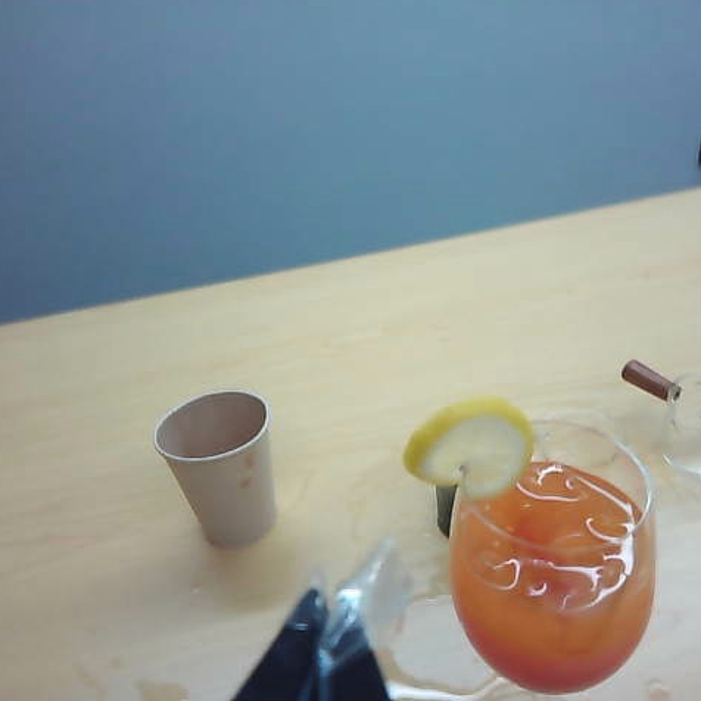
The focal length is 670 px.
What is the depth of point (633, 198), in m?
2.26
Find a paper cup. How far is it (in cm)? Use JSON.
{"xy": [220, 464], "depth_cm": 42.8}
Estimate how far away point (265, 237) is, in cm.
178.6
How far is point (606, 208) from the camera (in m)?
0.93
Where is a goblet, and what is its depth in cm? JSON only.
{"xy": [552, 578], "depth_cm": 22.5}
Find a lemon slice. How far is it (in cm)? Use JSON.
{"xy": [470, 444], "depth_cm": 24.6}
